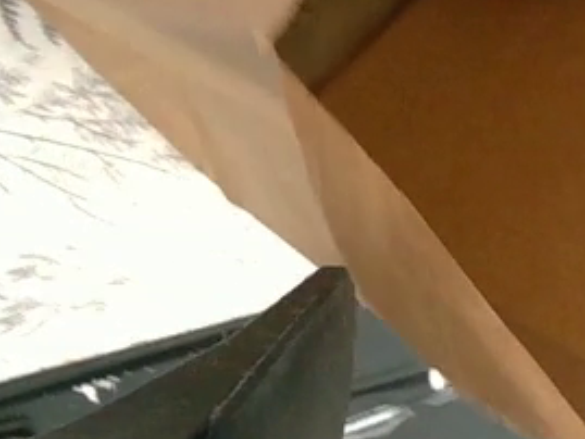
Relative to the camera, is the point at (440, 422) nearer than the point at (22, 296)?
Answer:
No.
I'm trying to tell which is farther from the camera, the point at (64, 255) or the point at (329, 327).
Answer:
The point at (64, 255).
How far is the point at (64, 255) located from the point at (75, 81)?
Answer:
7 cm.
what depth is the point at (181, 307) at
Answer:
44 cm.
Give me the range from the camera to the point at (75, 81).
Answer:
40 cm.
